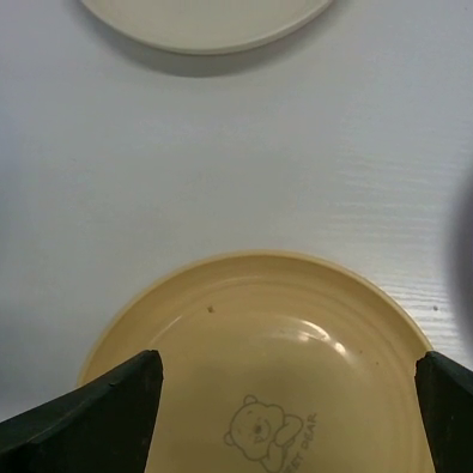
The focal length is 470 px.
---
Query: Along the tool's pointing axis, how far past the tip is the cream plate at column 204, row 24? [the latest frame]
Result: approx. 8.8 in
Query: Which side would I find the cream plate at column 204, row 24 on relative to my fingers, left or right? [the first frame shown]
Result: left
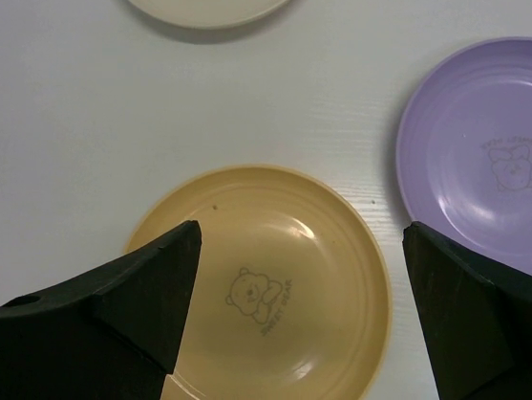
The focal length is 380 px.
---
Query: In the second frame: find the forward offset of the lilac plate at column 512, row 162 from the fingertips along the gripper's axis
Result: approx. 4.7 in
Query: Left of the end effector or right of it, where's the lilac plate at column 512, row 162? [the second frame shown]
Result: right
